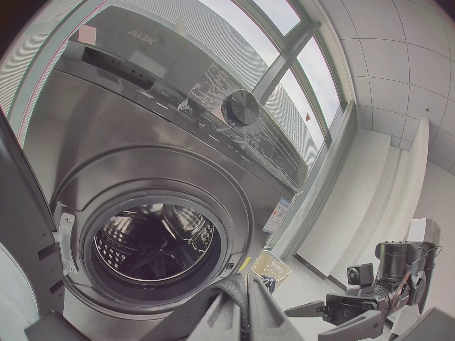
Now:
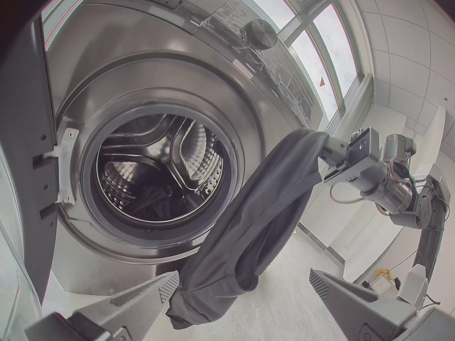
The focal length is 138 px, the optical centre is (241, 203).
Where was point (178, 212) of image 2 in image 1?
[173, 267]
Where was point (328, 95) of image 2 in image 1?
[314, 128]
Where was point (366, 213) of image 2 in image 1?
[362, 237]
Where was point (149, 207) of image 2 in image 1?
[145, 266]
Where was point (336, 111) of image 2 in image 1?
[322, 142]
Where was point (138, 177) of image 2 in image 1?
[133, 228]
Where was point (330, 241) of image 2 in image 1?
[329, 269]
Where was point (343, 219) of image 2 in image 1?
[340, 246]
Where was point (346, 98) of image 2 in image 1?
[331, 128]
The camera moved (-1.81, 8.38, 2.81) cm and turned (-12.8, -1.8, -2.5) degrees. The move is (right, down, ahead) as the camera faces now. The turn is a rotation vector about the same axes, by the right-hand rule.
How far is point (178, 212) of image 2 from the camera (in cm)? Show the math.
Match in image 1: (173, 267)
Lens distortion: too large to triangulate
Depth ≈ 41.2 cm
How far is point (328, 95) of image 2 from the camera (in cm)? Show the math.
Match in image 1: (314, 128)
Lens distortion: too large to triangulate
Depth ≈ 129.0 cm
